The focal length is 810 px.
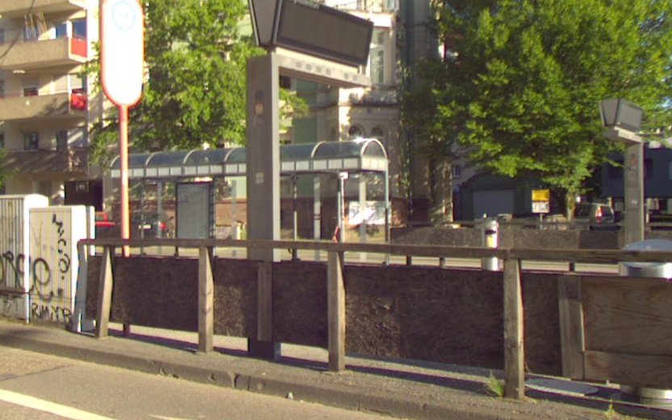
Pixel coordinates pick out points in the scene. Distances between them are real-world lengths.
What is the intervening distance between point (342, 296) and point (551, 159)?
28.6 m

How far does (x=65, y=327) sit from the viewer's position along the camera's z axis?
8428mm

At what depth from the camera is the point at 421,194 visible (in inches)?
1623

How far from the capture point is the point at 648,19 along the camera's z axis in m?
32.7

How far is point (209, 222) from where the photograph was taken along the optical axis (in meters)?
22.5

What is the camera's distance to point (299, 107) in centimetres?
3151

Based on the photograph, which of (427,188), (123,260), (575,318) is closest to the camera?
(575,318)

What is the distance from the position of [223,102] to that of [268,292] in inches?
922

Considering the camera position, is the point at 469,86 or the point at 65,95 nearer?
the point at 469,86

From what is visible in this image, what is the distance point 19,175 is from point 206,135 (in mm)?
12972

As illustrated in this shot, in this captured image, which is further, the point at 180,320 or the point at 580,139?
the point at 580,139

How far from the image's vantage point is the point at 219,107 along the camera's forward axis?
29.8 metres

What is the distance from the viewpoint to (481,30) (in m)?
31.1

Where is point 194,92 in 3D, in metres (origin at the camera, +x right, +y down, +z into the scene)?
(-5.31, -4.27, 29.75)

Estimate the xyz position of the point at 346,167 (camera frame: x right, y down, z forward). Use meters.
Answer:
(0.20, -0.96, 18.94)

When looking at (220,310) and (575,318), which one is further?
(220,310)

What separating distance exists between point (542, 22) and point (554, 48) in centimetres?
99

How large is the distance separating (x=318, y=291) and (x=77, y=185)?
40.9 metres

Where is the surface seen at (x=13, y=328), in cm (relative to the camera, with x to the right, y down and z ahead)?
(-355, 128, 849)

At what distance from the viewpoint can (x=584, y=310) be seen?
18.2ft

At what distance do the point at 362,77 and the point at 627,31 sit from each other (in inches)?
987

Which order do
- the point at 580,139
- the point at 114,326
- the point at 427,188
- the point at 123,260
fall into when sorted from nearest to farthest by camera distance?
1. the point at 123,260
2. the point at 114,326
3. the point at 580,139
4. the point at 427,188

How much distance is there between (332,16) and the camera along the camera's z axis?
25.7 feet
